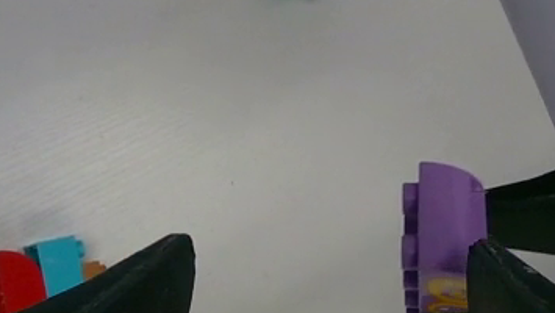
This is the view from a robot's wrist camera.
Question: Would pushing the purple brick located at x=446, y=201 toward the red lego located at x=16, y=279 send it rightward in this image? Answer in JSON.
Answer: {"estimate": "no"}

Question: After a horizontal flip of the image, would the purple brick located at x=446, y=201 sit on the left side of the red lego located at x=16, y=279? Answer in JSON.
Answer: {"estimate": "yes"}

